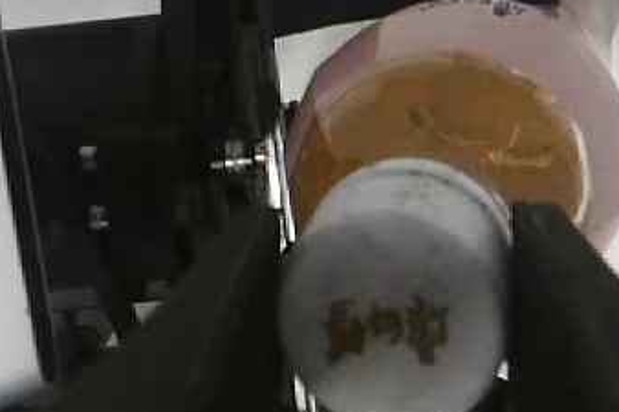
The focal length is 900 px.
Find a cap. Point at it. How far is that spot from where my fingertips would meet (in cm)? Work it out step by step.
Where the fingertips would meet: at (400, 272), depth ≈ 12.1 cm
Cap: at (396, 310), depth ≈ 9.9 cm
Forward = object depth - fingertip depth = 9.9 - 12.1 = -2.2 cm
Right of the fingertips ≈ 0.0 cm
Down from the fingertips ≈ 0.0 cm
Total distance = √(forward² + right² + down²) = √((-2.2)² + 0.0² + 0.0²) = 2.2 cm
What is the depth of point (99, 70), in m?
0.172
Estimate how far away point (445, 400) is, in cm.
10.0
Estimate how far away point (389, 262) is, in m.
0.099
